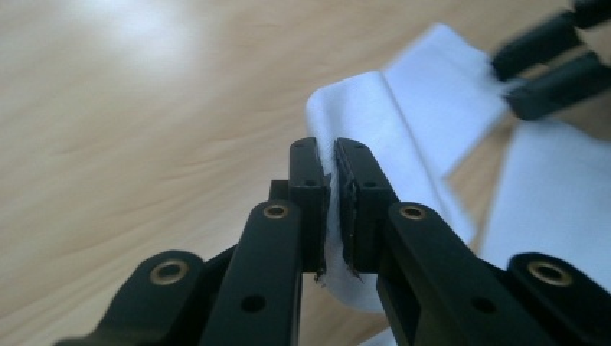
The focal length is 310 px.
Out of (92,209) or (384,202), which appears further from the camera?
(92,209)

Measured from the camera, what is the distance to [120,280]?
5.84 inches

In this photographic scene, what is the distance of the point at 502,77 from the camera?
0.626 feet

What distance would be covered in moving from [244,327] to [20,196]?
18.6cm

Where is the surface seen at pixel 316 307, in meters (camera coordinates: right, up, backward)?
(0.005, -0.062, -0.143)

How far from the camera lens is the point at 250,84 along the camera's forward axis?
19.8 centimetres

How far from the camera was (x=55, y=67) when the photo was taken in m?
0.204

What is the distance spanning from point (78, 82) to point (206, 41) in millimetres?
86

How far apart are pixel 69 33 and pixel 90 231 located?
5.90 inches

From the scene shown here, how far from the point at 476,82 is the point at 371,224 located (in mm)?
163

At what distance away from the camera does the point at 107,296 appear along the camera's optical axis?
145 millimetres

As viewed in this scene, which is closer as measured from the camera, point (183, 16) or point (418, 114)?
point (418, 114)

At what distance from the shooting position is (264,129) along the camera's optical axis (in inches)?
7.24

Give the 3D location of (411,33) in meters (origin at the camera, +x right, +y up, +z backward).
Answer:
(0.074, 0.097, -0.217)

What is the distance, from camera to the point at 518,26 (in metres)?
0.221

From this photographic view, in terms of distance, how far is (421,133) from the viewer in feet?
0.597

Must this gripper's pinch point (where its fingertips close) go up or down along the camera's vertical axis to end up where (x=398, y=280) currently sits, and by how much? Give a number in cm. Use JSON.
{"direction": "down", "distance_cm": 2.4}

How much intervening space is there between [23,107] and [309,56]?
0.180 meters

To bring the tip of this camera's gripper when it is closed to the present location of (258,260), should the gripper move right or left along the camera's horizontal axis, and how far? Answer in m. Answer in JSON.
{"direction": "left", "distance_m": 0.019}

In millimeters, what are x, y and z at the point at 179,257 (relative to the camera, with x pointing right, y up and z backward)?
(-26, -17, -64)

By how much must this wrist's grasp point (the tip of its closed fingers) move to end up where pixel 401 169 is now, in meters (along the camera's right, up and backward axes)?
(0.039, 0.004, -0.049)

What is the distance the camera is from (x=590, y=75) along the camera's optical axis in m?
0.146

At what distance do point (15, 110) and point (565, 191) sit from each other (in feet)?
1.055

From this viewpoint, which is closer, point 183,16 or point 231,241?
point 231,241

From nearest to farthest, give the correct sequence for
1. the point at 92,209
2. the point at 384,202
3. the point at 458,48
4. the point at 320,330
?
1. the point at 384,202
2. the point at 320,330
3. the point at 92,209
4. the point at 458,48

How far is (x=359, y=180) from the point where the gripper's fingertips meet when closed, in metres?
0.025

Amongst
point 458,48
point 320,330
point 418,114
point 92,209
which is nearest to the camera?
point 320,330
